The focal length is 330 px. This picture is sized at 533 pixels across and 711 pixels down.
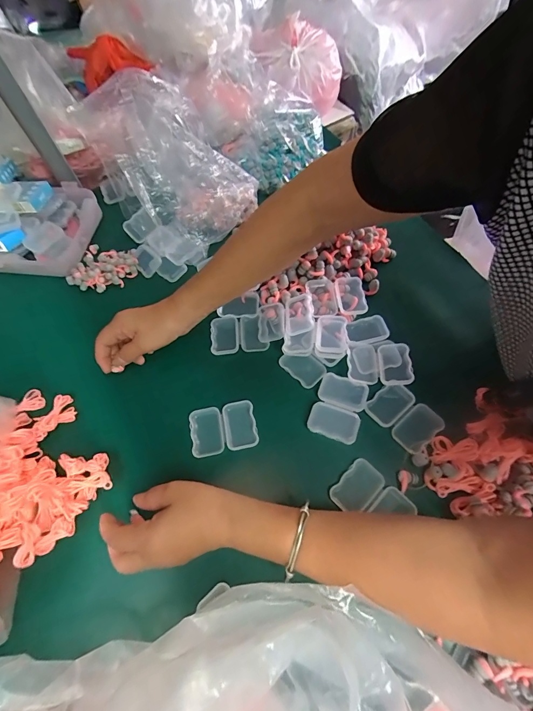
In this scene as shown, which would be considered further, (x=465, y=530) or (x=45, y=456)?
(x=45, y=456)

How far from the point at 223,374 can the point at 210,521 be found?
21.8 centimetres

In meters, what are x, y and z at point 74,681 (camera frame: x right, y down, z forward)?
(-0.139, 0.236, 0.240)

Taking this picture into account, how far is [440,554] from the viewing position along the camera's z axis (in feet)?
0.726

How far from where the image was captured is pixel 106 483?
0.361 metres

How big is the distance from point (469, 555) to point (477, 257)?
671 mm

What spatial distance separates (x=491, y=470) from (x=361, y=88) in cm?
87.5

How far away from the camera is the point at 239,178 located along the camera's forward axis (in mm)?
473

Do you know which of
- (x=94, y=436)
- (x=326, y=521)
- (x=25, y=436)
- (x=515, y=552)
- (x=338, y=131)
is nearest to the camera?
(x=515, y=552)

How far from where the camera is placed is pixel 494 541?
21.3cm

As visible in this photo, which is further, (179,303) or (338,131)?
(338,131)

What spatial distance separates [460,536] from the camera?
0.226m

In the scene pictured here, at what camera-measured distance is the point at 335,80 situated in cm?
72.2

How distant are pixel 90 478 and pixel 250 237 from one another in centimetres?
31.7

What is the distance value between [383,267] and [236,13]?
23.92 inches

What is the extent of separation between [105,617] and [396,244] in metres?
0.574

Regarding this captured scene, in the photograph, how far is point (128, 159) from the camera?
1.453 feet

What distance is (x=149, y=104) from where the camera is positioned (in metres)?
0.420

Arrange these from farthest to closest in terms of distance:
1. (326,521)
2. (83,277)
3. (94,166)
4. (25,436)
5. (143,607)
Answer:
(94,166) > (83,277) > (25,436) > (143,607) > (326,521)

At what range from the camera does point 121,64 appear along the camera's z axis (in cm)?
67.3

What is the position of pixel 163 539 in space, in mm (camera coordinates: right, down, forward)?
(-88, 157, 283)

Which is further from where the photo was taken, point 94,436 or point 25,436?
point 94,436

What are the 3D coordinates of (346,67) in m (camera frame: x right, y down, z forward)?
(0.194, -0.700, 0.807)
